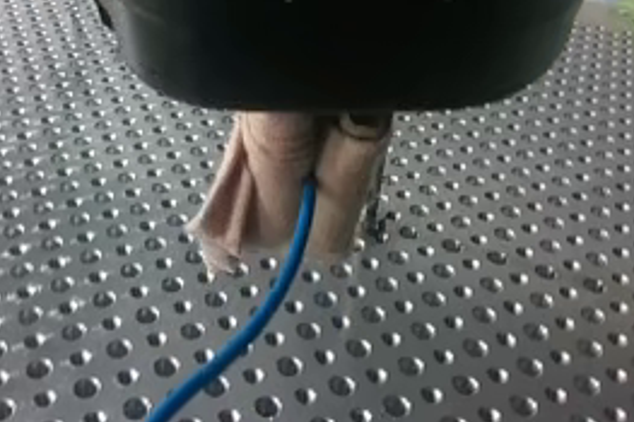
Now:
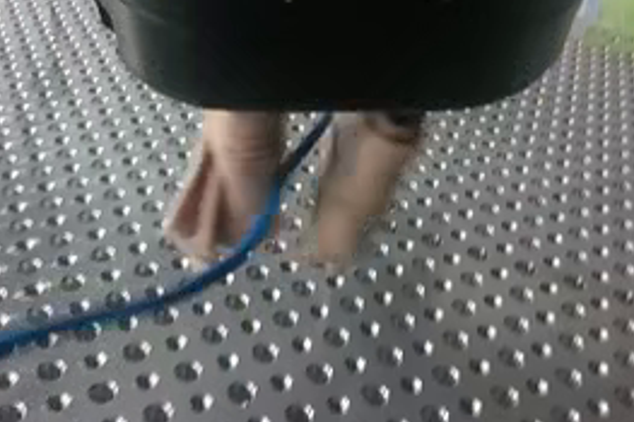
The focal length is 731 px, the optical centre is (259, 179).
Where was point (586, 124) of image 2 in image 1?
[608, 116]
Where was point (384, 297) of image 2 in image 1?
[405, 306]
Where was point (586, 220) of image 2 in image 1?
[607, 220]
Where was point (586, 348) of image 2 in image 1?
[605, 353]
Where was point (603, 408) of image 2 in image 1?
[621, 415]
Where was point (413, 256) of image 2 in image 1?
[433, 262]
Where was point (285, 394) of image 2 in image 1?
[310, 406]
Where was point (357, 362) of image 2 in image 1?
[379, 372]
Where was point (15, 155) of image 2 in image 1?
[43, 170]
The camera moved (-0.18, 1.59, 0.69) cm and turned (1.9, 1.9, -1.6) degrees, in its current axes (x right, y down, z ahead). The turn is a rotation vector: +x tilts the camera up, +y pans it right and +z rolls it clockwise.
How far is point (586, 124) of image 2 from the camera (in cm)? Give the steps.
Match in image 1: (608, 116)
Lens distortion: small
Corrected for the turn = (608, 116) rotated by (-1.9, -1.9, 1.6) degrees = (579, 150)
Disparity in y = 150 - 124 = 26 px
Pixels from centre = 150 - 179 = -29 px
Depth = (focal length · move down - pixels from centre · move ahead) / disparity = (731 · 1.59 - (-29) · 0.69) / 26 = (1162.29 - (-20.01)) / 26 = 1182.3 / 26 = 45.5 cm
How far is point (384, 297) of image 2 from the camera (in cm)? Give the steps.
Match in image 1: (405, 306)
Lens distortion: small
Corrected for the turn = (405, 306) rotated by (-1.9, -1.9, 1.6) degrees = (377, 334)
Disparity in y = 334 - 297 = 37 px
Pixels from centre = 334 - 179 = 155 px
Depth = (focal length · move down - pixels from centre · move ahead) / disparity = (731 · 1.59 - 155 · 0.69) / 37 = (1162.29 - 106.95) / 37 = 1055.34 / 37 = 28.5 cm
